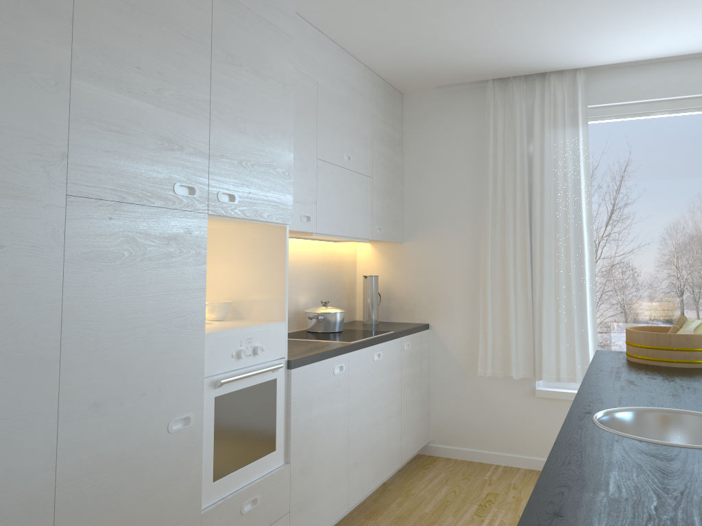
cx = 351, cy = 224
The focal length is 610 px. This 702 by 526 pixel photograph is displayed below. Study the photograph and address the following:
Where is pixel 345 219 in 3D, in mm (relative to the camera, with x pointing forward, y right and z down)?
(3695, -31, -32)

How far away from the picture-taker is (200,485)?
2.10 metres

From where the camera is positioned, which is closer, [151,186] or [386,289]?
[151,186]

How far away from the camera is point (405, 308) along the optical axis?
457cm

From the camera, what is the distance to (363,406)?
337 cm

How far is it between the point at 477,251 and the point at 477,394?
1.02 meters

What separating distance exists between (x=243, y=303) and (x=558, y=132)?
2521 millimetres

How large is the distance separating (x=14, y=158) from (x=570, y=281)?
11.2 ft

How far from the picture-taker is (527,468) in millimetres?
4119

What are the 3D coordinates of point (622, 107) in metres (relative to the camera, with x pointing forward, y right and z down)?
(4.08, 1.83, -0.79)

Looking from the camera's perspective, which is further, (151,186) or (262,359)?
(262,359)

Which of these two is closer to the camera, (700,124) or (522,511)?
(522,511)

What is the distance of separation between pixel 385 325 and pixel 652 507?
3.30 meters

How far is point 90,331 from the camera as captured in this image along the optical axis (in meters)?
1.69

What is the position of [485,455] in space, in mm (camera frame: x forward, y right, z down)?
(4243, 942, 1617)

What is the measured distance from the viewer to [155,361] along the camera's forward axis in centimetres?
192

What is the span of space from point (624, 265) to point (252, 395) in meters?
2.77

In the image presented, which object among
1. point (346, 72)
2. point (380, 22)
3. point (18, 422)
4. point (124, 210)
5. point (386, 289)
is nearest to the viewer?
point (18, 422)

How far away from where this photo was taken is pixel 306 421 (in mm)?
2780

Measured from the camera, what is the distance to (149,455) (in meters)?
1.88

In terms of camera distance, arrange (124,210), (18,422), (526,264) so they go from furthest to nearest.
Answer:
(526,264), (124,210), (18,422)

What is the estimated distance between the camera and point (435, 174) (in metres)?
4.54

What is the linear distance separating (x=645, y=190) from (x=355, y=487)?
2.65m
